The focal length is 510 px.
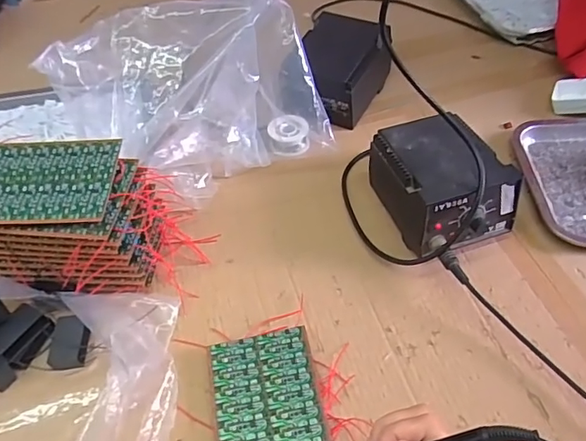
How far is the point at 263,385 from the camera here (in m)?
0.463

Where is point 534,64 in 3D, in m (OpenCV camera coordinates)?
(0.374, -0.242, 0.759)

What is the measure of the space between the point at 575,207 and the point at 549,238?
0.060 meters

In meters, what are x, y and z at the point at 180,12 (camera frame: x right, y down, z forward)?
(-0.129, -0.240, 0.593)

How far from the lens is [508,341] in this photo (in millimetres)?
477

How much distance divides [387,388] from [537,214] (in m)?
0.274

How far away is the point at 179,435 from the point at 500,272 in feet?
1.165

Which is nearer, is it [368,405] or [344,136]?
[368,405]

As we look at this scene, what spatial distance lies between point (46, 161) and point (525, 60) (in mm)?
688

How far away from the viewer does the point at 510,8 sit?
2.862 ft

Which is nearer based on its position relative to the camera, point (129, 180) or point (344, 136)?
point (129, 180)

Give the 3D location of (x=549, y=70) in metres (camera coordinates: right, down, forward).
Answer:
(0.385, -0.224, 0.733)

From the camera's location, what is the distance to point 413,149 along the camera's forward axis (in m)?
0.549

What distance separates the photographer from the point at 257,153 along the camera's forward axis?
62.1 cm

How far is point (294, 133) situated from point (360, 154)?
9.1 cm

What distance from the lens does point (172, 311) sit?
20.70 inches

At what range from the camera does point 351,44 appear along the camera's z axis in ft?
2.352

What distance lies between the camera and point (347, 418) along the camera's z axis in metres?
0.443

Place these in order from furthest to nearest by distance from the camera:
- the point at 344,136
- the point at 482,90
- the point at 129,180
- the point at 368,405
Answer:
1. the point at 482,90
2. the point at 344,136
3. the point at 129,180
4. the point at 368,405

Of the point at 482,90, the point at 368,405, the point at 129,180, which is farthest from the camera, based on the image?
the point at 482,90

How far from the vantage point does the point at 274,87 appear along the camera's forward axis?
617 mm

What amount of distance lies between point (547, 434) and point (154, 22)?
590 millimetres

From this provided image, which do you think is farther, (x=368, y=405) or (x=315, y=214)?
(x=315, y=214)
